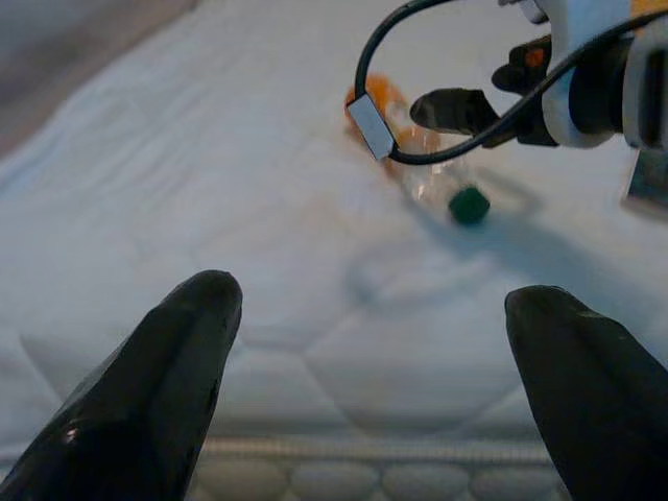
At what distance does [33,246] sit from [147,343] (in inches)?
10.34

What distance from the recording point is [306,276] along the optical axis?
26.7 centimetres

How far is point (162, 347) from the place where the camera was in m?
0.067

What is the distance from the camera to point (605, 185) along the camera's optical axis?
32.5 cm

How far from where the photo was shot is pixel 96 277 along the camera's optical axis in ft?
0.856

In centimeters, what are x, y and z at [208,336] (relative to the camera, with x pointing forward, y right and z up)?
(8.0, -2.4, -1.6)

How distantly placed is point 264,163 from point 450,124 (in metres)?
0.143

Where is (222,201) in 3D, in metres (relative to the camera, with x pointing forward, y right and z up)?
(0.303, -0.081, 0.034)

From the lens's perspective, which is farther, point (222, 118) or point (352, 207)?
point (222, 118)

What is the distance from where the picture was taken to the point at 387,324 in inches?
10.09

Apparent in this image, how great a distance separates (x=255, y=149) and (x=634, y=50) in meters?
0.255

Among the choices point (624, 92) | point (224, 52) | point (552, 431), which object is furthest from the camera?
point (224, 52)

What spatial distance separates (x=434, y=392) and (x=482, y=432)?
0.140 ft

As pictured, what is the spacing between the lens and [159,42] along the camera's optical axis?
0.491 meters

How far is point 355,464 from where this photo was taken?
0.906ft

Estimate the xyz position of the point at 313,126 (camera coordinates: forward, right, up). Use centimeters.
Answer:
(37.2, -2.1, 10.8)

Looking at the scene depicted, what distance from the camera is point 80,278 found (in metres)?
0.260

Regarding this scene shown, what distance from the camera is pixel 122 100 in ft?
1.298

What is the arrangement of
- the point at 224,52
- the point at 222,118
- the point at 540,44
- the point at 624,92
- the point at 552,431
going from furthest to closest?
the point at 224,52, the point at 222,118, the point at 540,44, the point at 624,92, the point at 552,431

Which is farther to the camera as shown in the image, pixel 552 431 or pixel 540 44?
pixel 540 44

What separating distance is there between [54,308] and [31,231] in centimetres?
6.3

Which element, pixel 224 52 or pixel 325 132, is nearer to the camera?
pixel 325 132

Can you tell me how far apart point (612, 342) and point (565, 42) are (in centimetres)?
18.4
